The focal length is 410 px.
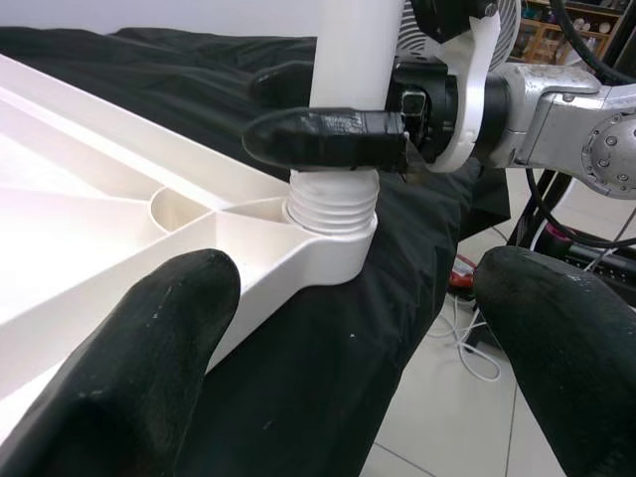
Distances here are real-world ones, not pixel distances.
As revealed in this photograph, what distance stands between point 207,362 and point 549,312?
67mm

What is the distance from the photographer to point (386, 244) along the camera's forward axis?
297mm

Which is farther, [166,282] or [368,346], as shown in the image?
[368,346]

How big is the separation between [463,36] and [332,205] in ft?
0.353

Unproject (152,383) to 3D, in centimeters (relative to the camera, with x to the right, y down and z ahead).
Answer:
(-2.5, 2.2, 6.0)

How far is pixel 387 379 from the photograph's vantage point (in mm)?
215

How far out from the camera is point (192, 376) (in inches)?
2.82

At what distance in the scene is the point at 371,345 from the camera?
0.228 m

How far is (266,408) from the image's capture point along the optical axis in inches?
7.20

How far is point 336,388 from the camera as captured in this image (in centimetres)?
20.2

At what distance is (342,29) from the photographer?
175mm

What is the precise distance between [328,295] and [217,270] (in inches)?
6.34

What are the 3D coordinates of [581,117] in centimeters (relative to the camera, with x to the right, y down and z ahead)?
(14.3, -6.6, 21.6)

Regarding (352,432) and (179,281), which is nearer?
(179,281)

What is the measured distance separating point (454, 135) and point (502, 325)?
14.5 cm

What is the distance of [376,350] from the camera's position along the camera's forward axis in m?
0.226

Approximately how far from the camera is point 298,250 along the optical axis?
21.1cm

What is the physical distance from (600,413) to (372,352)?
0.551 feet

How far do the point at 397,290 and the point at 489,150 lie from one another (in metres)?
0.103

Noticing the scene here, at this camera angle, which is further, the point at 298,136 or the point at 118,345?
the point at 298,136

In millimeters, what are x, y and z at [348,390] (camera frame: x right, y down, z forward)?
(15, 77, 203)
